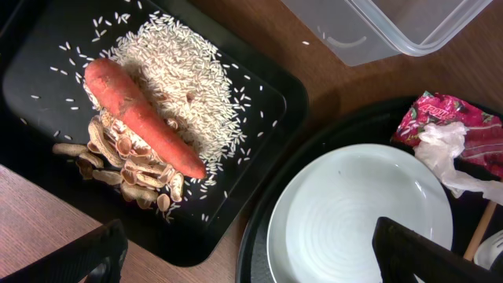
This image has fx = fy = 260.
> Would nudging the camera rightward bring the carrot near (x=138, y=118) closer to the middle of the view?
no
> To set a cup down right next to the shallow black tray near (x=47, y=39), which side of the image should it go on, right or left?
left
> In the unaltered camera image, is the carrot near (x=138, y=118) to the left or right of the gripper?
left
